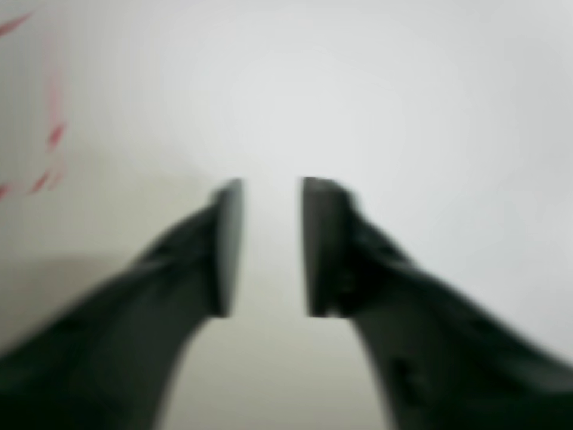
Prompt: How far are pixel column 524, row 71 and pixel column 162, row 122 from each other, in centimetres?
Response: 26.4 centimetres

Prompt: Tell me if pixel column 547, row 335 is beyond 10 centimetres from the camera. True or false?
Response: true

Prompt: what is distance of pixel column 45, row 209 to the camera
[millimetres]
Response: 251 millimetres

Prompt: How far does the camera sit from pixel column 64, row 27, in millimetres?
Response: 285 millimetres

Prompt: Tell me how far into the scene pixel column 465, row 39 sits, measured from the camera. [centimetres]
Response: 23.4 centimetres

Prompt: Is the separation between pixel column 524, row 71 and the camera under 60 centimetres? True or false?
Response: true

